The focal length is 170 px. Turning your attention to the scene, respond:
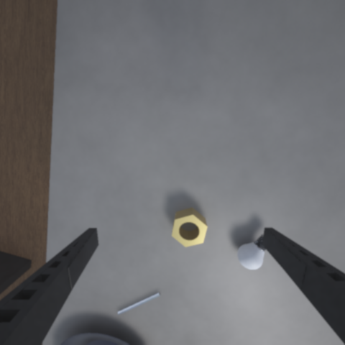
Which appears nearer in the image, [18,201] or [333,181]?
[333,181]

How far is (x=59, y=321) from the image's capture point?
28.0 cm

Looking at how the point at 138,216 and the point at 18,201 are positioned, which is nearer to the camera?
the point at 138,216

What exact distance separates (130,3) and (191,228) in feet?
0.855

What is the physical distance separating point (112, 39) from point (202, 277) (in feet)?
1.035

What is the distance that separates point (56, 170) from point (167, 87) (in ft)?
0.581

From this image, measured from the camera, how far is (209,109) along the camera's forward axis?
0.608 ft

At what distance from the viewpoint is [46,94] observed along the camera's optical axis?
3.448 feet

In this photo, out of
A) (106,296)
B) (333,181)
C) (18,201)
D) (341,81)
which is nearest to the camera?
(341,81)

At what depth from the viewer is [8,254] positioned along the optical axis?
4.470 feet

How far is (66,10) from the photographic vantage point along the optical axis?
17.2cm

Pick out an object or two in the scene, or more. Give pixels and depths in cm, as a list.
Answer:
- bulb (252,254): 19.6 cm
- nut (189,235): 21.1 cm

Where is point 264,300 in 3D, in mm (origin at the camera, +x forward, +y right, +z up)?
(237, 128, -179)

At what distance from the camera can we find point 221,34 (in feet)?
0.553

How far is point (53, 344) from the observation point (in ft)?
0.966

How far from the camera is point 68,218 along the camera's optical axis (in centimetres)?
23.1

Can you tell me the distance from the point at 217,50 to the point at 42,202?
154.1 cm

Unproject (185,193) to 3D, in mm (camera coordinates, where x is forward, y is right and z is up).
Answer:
(210, 15, -27)
